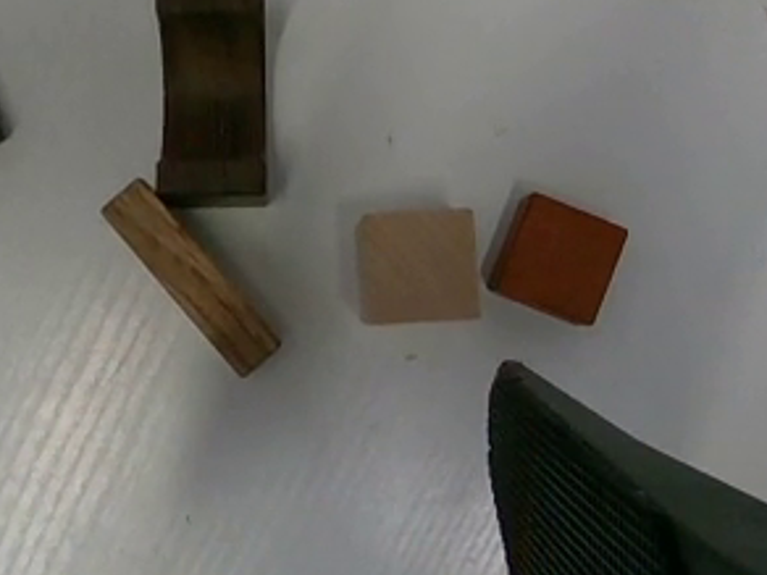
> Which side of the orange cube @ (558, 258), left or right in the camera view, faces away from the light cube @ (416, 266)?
Right
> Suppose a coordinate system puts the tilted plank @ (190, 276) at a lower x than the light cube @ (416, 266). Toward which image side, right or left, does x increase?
Right
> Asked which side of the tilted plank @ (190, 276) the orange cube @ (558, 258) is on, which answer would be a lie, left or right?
Left
